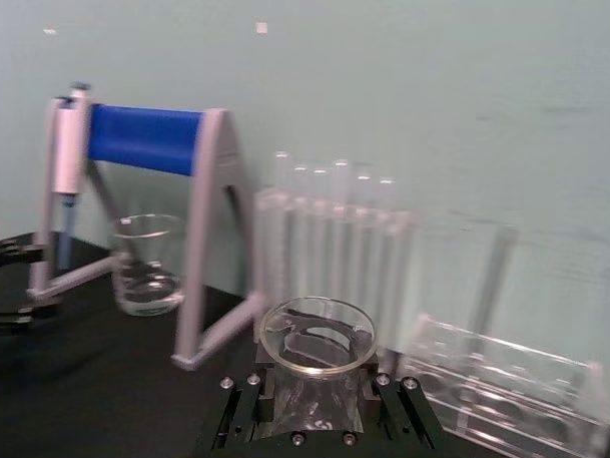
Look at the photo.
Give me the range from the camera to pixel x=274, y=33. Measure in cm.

Around 43.4cm.

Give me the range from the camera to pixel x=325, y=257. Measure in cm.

Around 47.6cm.

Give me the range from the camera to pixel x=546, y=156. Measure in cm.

Around 34.2cm.

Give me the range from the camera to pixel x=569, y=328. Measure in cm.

Around 37.5cm.

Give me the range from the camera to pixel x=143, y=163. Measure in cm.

Around 45.2cm.

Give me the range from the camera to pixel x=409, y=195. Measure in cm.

Around 41.3cm.

